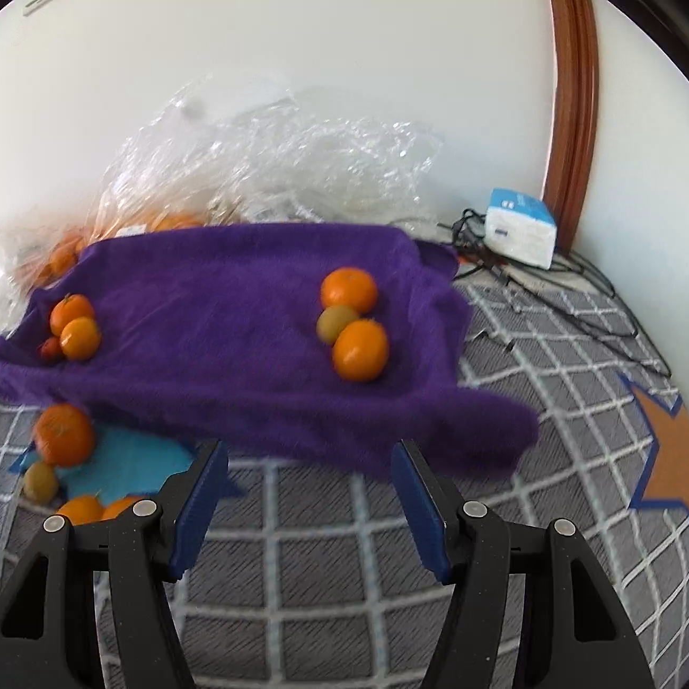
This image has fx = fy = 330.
What does the round orange located at (360, 350) measure across, in cm?
3.2
Guess how far the yellowish fruit located at (336, 317) is from the lens. I need it in cm.
20.4
Which sits further from the lens, the round orange located at (360, 350) or the purple towel located at (207, 317)?
purple towel
